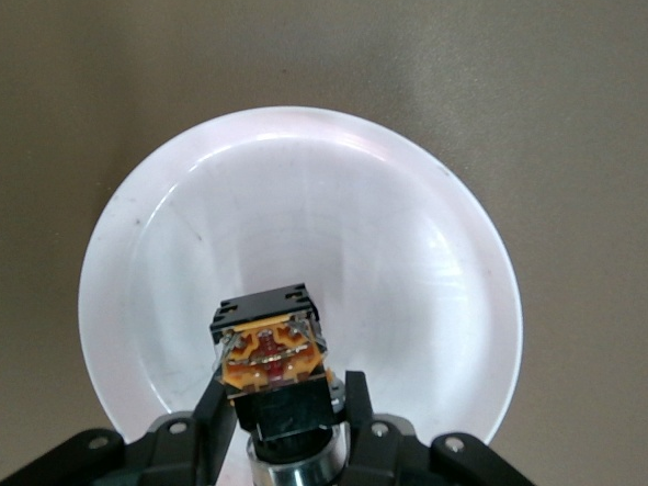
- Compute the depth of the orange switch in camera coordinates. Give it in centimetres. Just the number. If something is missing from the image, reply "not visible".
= 13.2
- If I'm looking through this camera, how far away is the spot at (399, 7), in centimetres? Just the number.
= 16.5
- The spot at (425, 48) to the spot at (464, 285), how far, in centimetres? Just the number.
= 9.6
